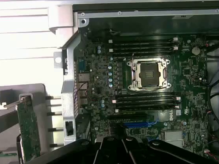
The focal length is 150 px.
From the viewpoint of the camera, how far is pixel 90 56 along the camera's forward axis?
35.7 centimetres

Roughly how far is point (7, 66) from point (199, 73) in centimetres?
46.6

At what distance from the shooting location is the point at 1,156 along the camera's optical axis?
1.143 feet

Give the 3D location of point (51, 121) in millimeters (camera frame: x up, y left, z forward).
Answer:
(-99, 142, 381)

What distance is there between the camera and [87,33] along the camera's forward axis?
0.990 ft

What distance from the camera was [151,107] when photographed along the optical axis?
0.363 meters

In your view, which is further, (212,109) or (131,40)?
(212,109)

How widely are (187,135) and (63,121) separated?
0.307 meters

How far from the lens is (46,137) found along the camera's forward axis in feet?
1.239

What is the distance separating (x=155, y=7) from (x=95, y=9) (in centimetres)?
8.2

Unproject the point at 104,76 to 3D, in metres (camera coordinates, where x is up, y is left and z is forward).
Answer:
(0.013, 0.011, 0.360)

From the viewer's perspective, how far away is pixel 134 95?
360mm

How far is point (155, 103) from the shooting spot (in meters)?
0.363

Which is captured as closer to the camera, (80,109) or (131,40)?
(80,109)

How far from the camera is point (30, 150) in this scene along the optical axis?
31.5cm

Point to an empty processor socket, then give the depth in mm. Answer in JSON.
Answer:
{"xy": [147, 74], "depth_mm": 360}

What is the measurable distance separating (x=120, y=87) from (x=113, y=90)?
0.016 meters

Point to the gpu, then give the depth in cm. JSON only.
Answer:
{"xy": [28, 127], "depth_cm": 31.8}

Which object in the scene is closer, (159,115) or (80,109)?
(80,109)

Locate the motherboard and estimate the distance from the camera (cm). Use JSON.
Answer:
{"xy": [98, 82], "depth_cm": 36.0}
